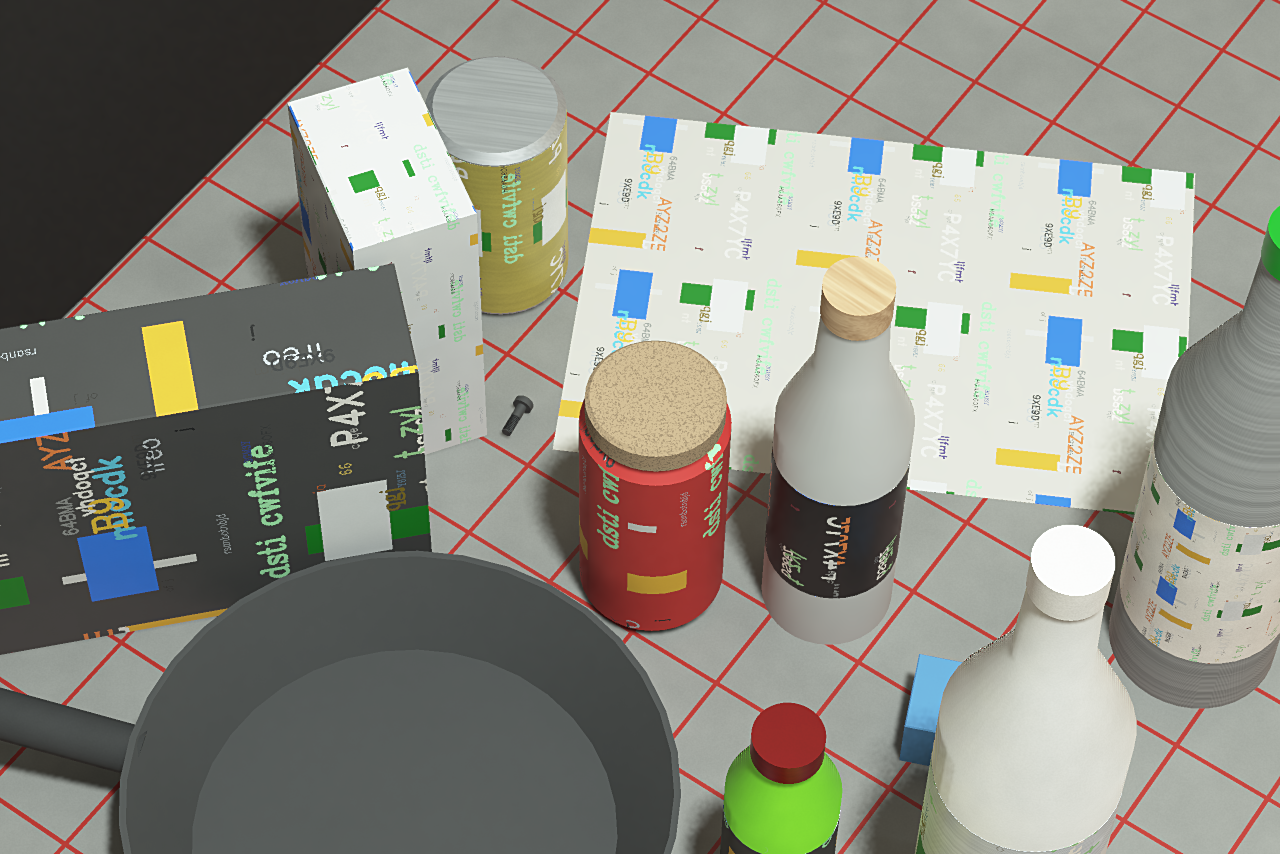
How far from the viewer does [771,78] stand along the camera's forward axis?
1.715m

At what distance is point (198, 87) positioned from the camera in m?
1.952

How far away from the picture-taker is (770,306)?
163.1 cm

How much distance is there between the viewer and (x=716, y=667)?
1515 mm

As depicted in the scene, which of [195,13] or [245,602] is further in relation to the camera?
[195,13]

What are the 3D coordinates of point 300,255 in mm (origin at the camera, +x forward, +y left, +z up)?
(1646, 167, 85)

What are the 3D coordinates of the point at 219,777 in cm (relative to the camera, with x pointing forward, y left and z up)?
(147.5, 18.6, -15.5)

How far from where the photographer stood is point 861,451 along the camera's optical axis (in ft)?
4.600

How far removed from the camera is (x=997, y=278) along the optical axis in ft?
5.390

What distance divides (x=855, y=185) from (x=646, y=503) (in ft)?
1.004

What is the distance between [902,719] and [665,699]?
0.351ft

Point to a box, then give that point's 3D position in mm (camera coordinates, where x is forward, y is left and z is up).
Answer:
(403, 219), at (1443, 102, 90)

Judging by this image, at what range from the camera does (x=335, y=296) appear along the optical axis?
142.7 cm

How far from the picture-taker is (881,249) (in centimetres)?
165.2

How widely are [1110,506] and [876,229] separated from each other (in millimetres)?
194

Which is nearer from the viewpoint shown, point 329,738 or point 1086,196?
point 329,738

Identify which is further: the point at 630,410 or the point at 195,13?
the point at 195,13

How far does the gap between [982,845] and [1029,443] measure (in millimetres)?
328
